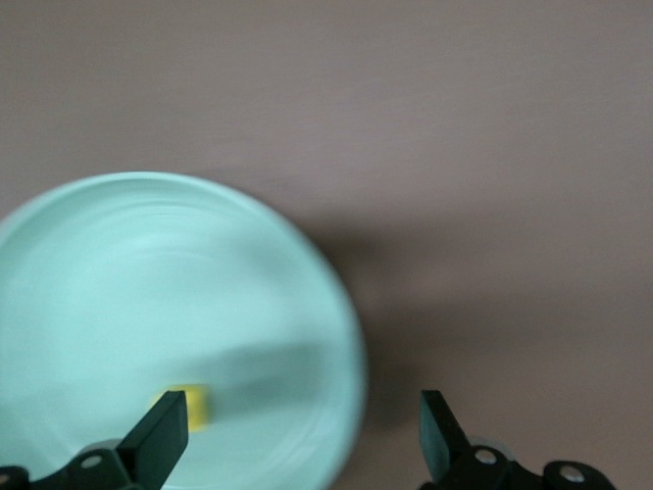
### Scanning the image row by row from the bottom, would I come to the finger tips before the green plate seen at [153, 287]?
Yes.

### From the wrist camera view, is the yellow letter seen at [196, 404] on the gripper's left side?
Yes

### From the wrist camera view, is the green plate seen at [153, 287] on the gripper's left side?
Yes

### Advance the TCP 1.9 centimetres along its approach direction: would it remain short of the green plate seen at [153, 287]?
Yes

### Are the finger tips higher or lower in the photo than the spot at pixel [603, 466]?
Higher.

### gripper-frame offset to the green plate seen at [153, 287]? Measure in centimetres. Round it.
Left by 8 centimetres, then up by 4 centimetres, then forward by 4 centimetres.

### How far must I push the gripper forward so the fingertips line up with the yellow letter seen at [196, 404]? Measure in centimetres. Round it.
Approximately 4 centimetres.

